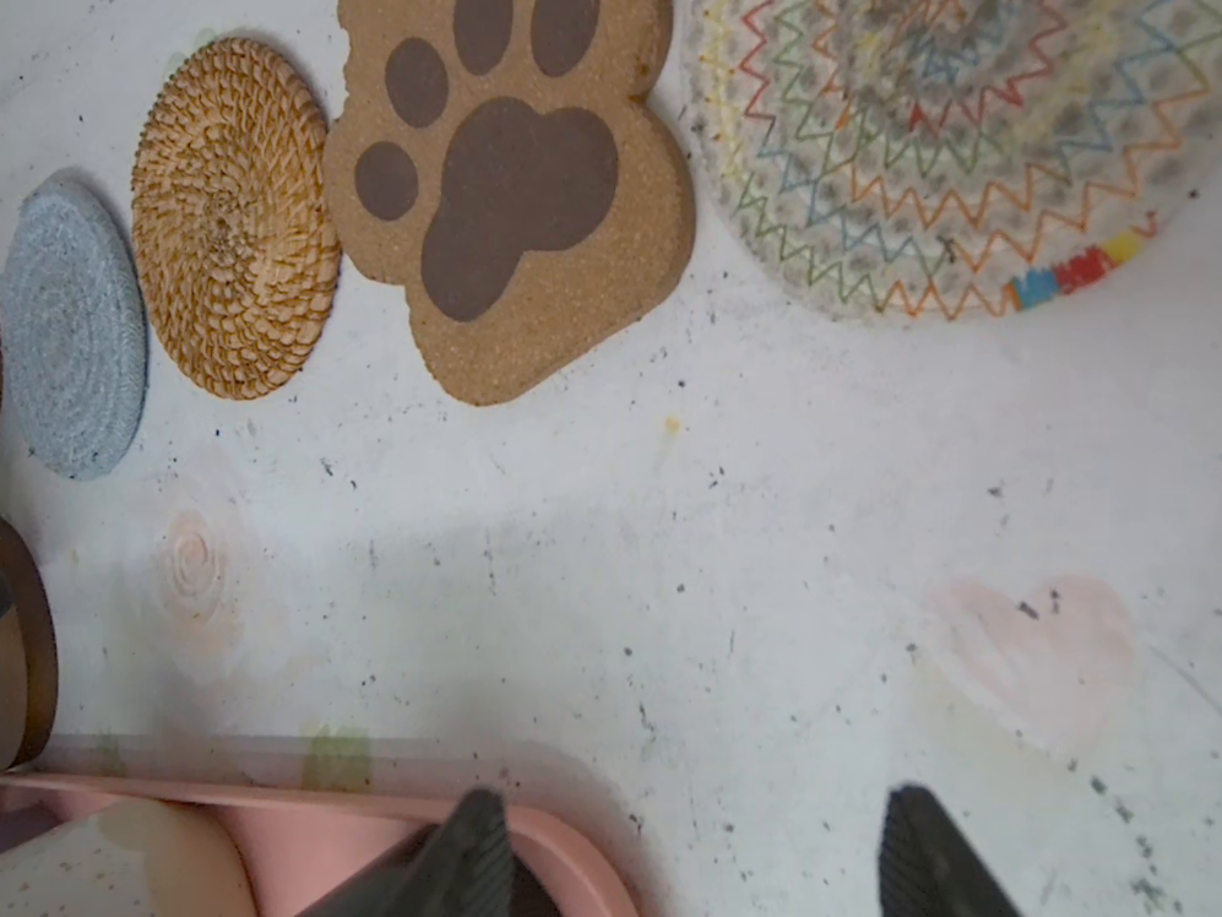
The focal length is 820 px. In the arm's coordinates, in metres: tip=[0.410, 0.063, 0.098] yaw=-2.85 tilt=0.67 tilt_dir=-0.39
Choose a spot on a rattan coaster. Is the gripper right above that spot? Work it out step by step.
Rattan coaster: pixel (239, 247)
Going straight down, the gripper lands at: (903, 602)
Gap right in the image ≈ -0.212 m
Gap up in the image ≈ 0.075 m
Image right, in the arm's axes = (cos(yaw), sin(yaw)) = (cos(-2.85), sin(-2.85)) = (-0.958, -0.287)
Image up, in the arm's axes = (-sin(yaw), cos(yaw)) = (0.287, -0.958)
Move = gap right × image right + gap up × image up = -0.212 × (-0.958, -0.287) + 0.075 × (0.287, -0.958) = (0.225, -0.011) m
Target = tip + move = (0.410, 0.063) + (0.225, -0.011) = (0.635, 0.052) m
Length of the move = √(0.225² + (-0.011)²) = 0.225 m
Lined up (within 0.02 m)? 0.225 ≥ 0.02, so no
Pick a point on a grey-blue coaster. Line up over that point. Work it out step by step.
Grey-blue coaster: pixel (68, 287)
Going straight down, the gripper lands at: (903, 602)
Gap right in the image ≈ -0.320 m
Gap up in the image ≈ 0.065 m
Image right, in the arm's axes = (cos(yaw), sin(yaw)) = (cos(-2.85), sin(-2.85)) = (-0.958, -0.287)
Image up, in the arm's axes = (-sin(yaw), cos(yaw)) = (0.287, -0.958)
Move = gap right × image right + gap up × image up = -0.320 × (-0.958, -0.287) + 0.065 × (0.287, -0.958) = (0.325, 0.030) m
Target = tip + move = (0.410, 0.063) + (0.325, 0.030) = (0.735, 0.093) m
Length of the move = √(0.325² + 0.030²) = 0.326 m
Lined up already (within 0.02 m)? 0.326 ≥ 0.02, so no
